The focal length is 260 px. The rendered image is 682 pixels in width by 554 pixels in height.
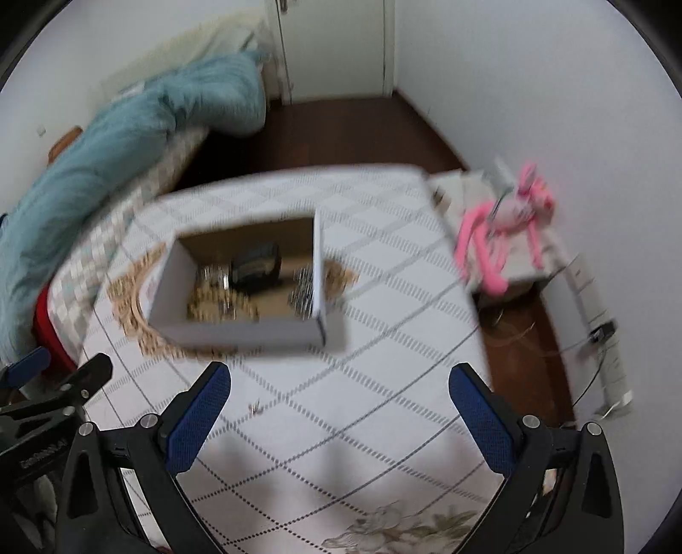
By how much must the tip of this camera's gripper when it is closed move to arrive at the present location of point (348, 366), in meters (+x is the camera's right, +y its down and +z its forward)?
(0.008, 0.039, 0.123)

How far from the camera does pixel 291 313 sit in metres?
0.283

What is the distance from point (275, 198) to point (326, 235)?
4.76 inches

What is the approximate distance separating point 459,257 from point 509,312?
0.325 m

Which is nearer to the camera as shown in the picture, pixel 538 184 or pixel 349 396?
pixel 349 396

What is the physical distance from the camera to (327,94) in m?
1.771

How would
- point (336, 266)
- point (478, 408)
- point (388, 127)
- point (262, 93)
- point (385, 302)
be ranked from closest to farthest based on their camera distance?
point (478, 408) < point (385, 302) < point (336, 266) < point (262, 93) < point (388, 127)

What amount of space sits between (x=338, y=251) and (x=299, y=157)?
3.753 feet

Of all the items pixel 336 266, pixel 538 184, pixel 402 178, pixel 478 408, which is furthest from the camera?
pixel 538 184

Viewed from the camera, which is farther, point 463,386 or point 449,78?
point 449,78

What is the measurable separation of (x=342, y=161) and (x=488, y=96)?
769 mm

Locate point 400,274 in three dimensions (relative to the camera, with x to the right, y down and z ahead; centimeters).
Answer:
(7.3, -1.8, 30.5)

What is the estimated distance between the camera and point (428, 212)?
1.172ft

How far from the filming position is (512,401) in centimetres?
59.1

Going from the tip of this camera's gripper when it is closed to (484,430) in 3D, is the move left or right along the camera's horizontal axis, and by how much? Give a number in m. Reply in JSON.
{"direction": "right", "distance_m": 0.049}

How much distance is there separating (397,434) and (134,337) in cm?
34.6

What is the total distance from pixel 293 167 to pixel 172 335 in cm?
117.5

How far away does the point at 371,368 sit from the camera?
0.817 feet

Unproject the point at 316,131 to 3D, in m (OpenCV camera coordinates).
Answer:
(-0.139, -0.988, 1.422)

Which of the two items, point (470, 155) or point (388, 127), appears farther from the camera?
point (388, 127)

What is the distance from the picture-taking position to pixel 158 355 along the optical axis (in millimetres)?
262

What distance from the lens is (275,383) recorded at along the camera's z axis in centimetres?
24.5

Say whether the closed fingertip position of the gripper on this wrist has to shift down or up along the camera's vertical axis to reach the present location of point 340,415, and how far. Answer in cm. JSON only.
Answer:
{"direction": "down", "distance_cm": 8.1}

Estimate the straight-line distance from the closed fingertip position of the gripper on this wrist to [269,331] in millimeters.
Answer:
116

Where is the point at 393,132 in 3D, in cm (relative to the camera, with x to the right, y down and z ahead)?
(33.4, -95.8, 137.7)

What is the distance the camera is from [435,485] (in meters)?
0.182

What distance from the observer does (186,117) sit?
0.586m
